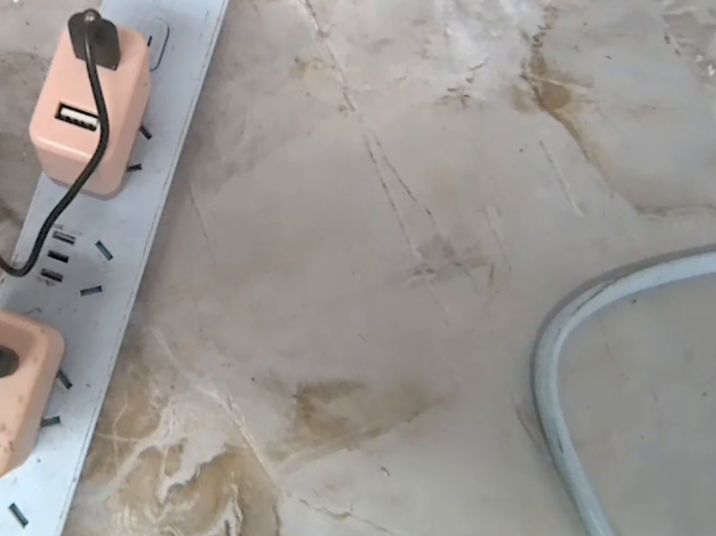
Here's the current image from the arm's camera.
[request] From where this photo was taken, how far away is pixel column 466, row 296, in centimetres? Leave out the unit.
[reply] 28.5
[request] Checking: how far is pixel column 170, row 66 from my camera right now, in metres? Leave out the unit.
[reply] 0.236
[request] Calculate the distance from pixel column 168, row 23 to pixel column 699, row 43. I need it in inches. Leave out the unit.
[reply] 8.4
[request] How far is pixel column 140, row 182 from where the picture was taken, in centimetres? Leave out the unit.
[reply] 22.8
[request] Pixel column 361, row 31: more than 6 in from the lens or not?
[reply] yep
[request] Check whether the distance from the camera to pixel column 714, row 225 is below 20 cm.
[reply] nope
